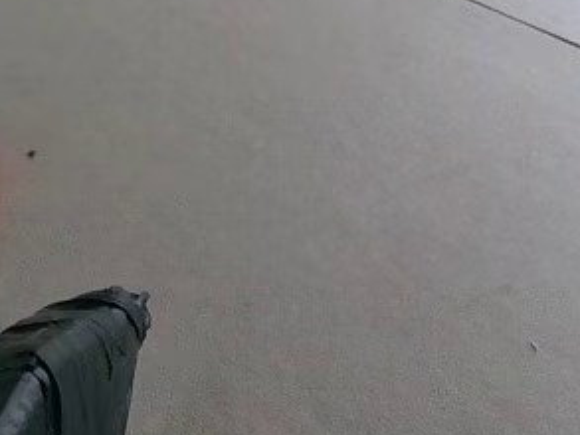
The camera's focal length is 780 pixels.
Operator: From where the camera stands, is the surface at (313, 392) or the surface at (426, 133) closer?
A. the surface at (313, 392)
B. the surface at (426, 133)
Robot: A
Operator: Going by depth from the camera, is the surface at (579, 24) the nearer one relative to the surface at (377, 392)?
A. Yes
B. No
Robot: B
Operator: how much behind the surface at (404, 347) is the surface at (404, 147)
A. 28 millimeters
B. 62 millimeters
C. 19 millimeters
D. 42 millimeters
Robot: D
